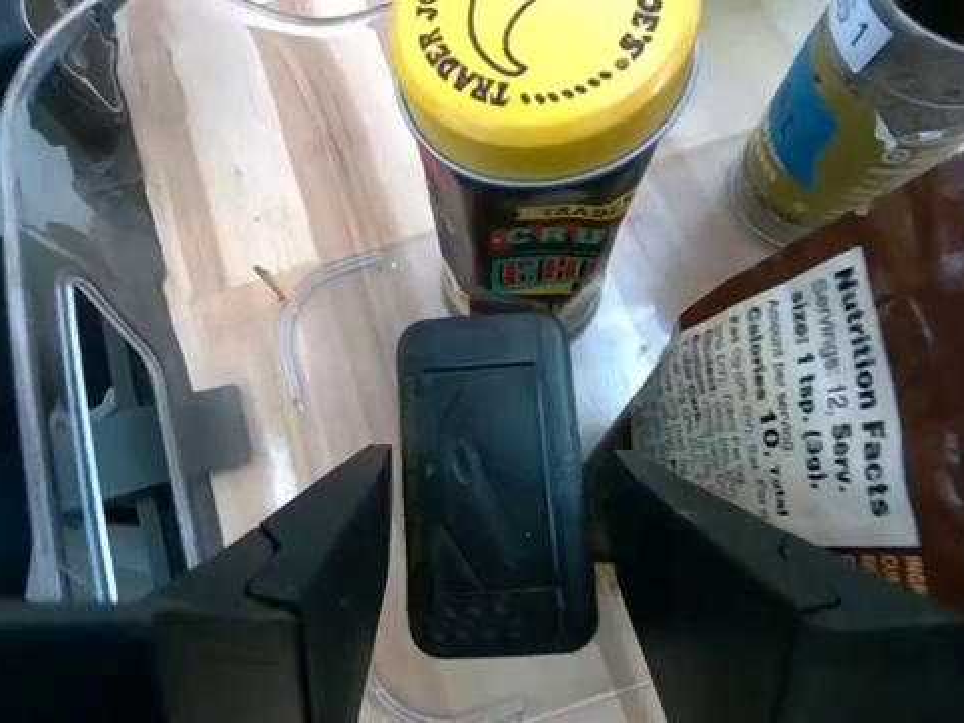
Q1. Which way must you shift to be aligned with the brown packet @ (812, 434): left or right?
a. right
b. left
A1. a

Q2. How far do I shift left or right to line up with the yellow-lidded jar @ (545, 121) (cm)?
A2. 0.5 centimeters to the right

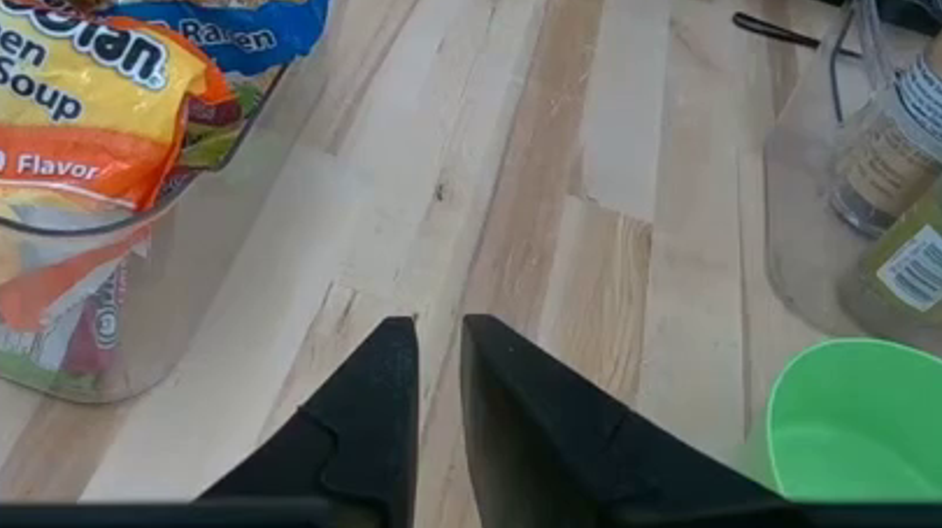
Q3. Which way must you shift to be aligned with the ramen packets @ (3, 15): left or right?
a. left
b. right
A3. a

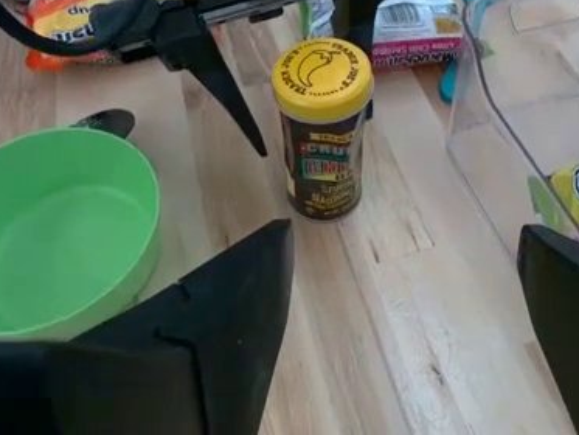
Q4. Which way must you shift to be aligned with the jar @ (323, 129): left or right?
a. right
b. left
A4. b

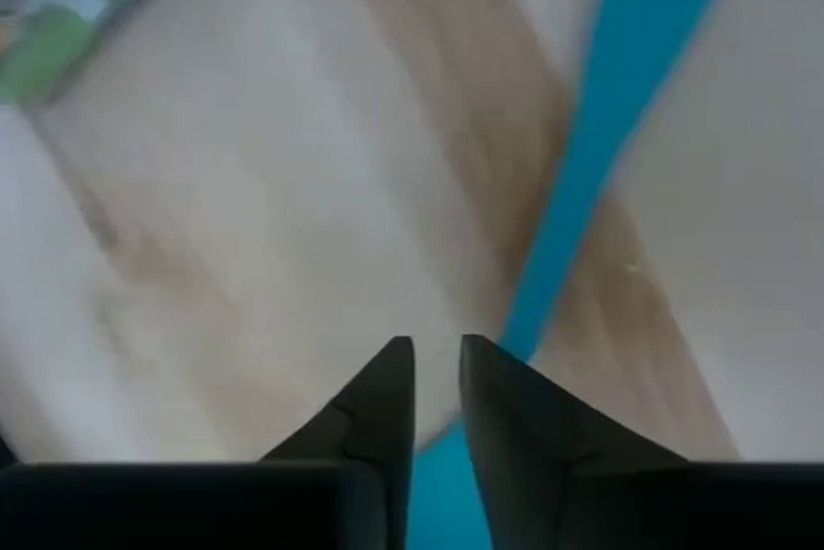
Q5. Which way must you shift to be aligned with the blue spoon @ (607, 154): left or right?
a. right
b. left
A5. a

